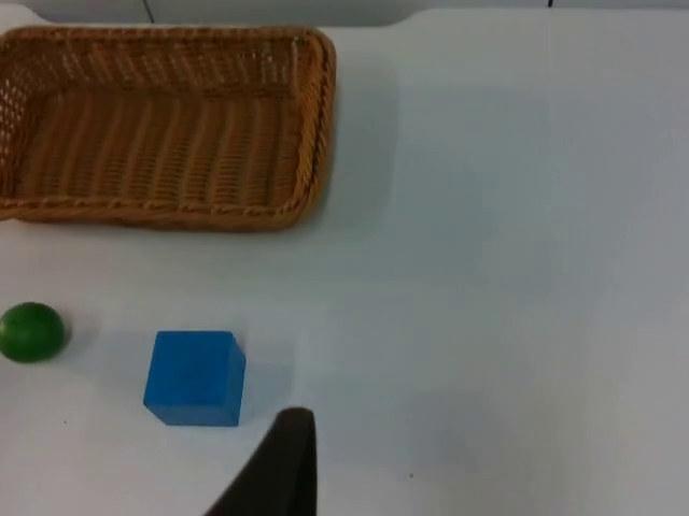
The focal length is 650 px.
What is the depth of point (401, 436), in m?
0.425
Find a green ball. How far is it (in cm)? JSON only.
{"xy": [29, 332], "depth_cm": 44.4}
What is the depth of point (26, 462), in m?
0.437
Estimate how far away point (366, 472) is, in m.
0.416
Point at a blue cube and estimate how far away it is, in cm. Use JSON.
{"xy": [195, 377], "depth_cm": 40.3}
